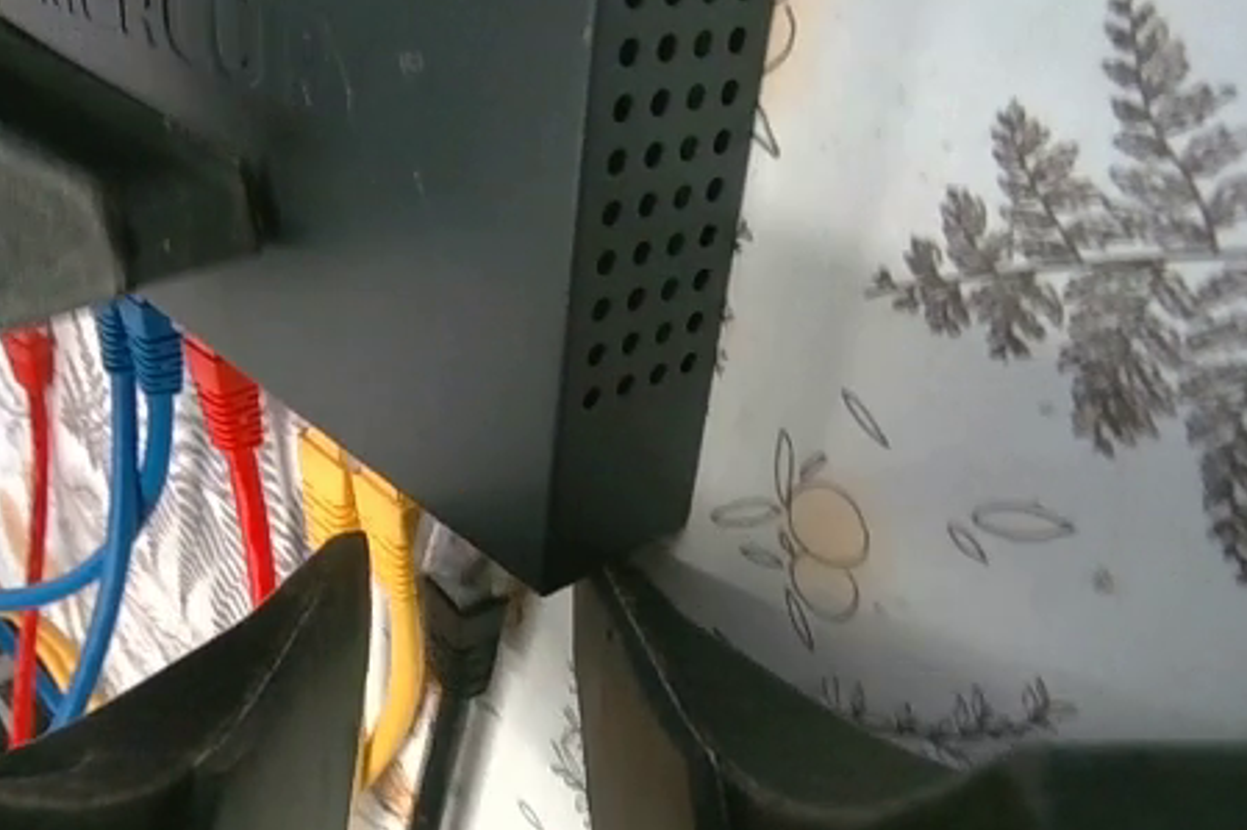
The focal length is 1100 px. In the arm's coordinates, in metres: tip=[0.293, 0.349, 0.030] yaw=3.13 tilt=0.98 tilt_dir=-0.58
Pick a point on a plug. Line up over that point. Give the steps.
Plug: pixel (470, 670)
Where the gripper would land: (553, 524)
Offset right in the image ≈ -0.009 m
Offset up in the image ≈ -0.026 m
Image right, in the arm's axes = (cos(yaw), sin(yaw)) = (cos(3.13), sin(3.13)) = (-1.000, 0.012)
Image up, in the arm's axes = (-sin(yaw), cos(yaw)) = (-0.012, -1.000)
Move = offset right × image right + offset up × image up = -0.009 × (-1.000, 0.012) + (-0.026) × (-0.012, -1.000) = (0.009, 0.026) m
New position = tip + move = (0.293, 0.349) + (0.009, 0.026) = (0.302, 0.375) m
Length of the move = √(0.009² + 0.026²) = 0.028 m
Lined up already (within 0.02 m)? 0.028 ≥ 0.02, so no
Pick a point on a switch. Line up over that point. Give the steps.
Switch: pixel (426, 73)
Where the gripper would land: (553, 524)
Offset right in the image ≈ 0.007 m (measured parallel to the ground, though from here the point appears left of the landing spot)
Offset up in the image ≈ 0.065 m
Image right, in the arm's axes = (cos(yaw), sin(yaw)) = (cos(3.13), sin(3.13)) = (-1.000, 0.012)
Image up, in the arm's axes = (-sin(yaw), cos(yaw)) = (-0.012, -1.000)
Move = offset right × image right + offset up × image up = 0.007 × (-1.000, 0.012) + 0.065 × (-0.012, -1.000) = (-0.008, -0.065) m
New position = tip + move = (0.293, 0.349) + (-0.008, -0.065) = (0.285, 0.284) m
Length of the move = √((-0.008)² + (-0.065)²) = 0.065 m
Lined up already (within 0.02 m)? 0.065 ≥ 0.02, so no
